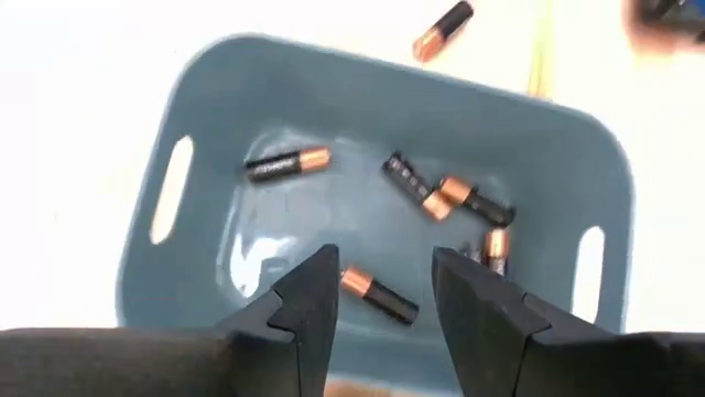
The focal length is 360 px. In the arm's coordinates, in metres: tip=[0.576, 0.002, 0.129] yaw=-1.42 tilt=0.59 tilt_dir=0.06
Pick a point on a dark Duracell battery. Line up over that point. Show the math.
Dark Duracell battery: pixel (461, 193)
Where the gripper would land: (364, 276)
Error right in the picture ≈ 0.058 m
Error up in the picture ≈ 0.048 m
Picture right, in the arm's axes = (cos(yaw), sin(yaw)) = (cos(-1.42), sin(-1.42)) = (0.150, -0.989)
Picture up, in the arm's axes = (-sin(yaw), cos(yaw)) = (0.989, 0.150)
Move = error right × picture right + error up × picture up = 0.058 × (0.150, -0.989) + 0.048 × (0.989, 0.150) = (0.056, -0.050) m
New position = tip + move = (0.576, 0.002) + (0.056, -0.050) = (0.632, -0.048) m
Distance to move = √(0.056² + (-0.050)²) = 0.075 m
Lined up before moving (within 0.02 m)? 0.075 ≥ 0.02, so no
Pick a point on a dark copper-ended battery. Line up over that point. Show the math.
Dark copper-ended battery: pixel (430, 44)
Where the gripper would land: (364, 276)
Error right in the picture ≈ 0.043 m
Error up in the picture ≈ 0.146 m
Picture right, in the arm's axes = (cos(yaw), sin(yaw)) = (cos(-1.42), sin(-1.42)) = (0.150, -0.989)
Picture up, in the arm's axes = (-sin(yaw), cos(yaw)) = (0.989, 0.150)
Move = error right × picture right + error up × picture up = 0.043 × (0.150, -0.989) + 0.146 × (0.989, 0.150) = (0.151, -0.021) m
New position = tip + move = (0.576, 0.002) + (0.151, -0.021) = (0.727, -0.019) m
Distance to move = √(0.151² + (-0.021)²) = 0.152 m
Lined up before moving (within 0.02 m)? 0.152 ≥ 0.02, so no
